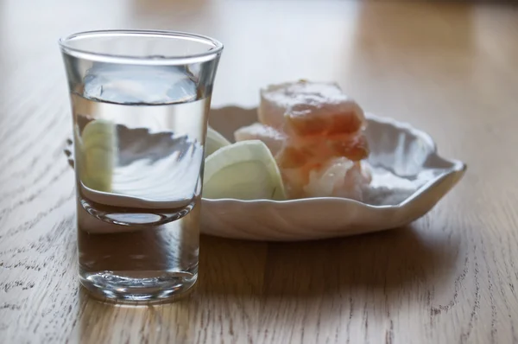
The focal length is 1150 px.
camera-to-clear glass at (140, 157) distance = 34.4 cm
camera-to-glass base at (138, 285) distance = 35.3 cm
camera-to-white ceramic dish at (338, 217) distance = 39.3 cm
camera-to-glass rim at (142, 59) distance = 32.4 cm
